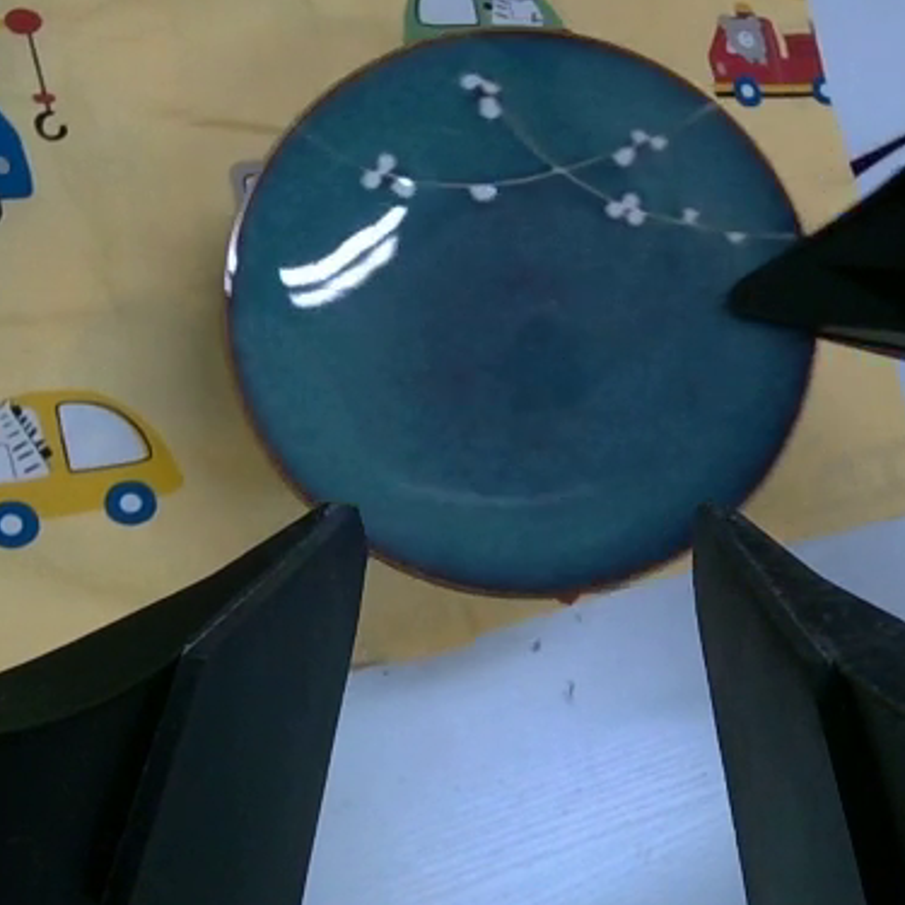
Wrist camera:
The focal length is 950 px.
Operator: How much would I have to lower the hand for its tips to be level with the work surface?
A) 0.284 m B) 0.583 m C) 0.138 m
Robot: A
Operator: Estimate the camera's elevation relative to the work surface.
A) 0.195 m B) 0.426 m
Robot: B
